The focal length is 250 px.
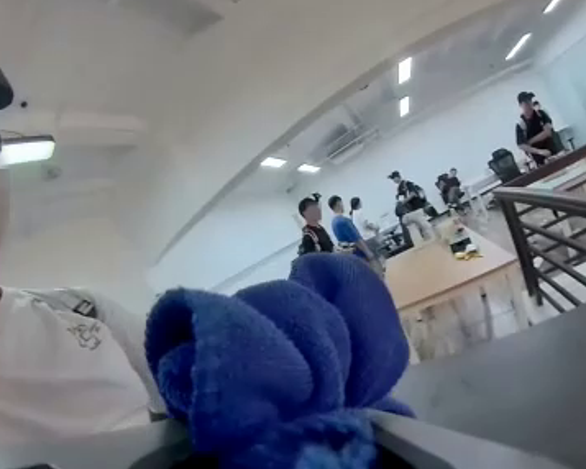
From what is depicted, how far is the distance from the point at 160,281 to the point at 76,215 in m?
1.322

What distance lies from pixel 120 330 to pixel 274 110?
1.943 meters

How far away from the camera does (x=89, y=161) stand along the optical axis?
91.50 inches

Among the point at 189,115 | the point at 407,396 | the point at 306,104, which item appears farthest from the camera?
the point at 189,115

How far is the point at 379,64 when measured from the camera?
62.34 inches

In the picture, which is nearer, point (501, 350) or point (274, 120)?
point (501, 350)

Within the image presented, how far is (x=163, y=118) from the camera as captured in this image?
7.593 ft

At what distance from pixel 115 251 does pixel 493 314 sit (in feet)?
13.302

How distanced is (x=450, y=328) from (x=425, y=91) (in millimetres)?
4942

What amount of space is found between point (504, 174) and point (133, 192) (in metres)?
5.585

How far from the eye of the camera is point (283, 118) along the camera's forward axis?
1.916 m

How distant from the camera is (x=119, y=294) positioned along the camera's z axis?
2.486 m

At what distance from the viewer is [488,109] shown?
424.5 cm

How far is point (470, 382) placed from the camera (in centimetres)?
54.3

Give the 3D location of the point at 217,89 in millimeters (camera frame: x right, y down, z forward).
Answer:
(-650, -1276, 2046)

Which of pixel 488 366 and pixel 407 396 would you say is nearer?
pixel 488 366

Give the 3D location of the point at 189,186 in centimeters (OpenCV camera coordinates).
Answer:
(-101.6, -49.8, 240.5)

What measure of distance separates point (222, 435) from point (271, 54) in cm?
230.0

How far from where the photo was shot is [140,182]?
2647 mm

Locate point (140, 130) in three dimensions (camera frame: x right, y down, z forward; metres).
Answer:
(-1.557, -1.120, 2.341)

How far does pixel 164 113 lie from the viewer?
229.6cm

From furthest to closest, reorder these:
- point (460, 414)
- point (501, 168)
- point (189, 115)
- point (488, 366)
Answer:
point (501, 168) → point (189, 115) → point (488, 366) → point (460, 414)
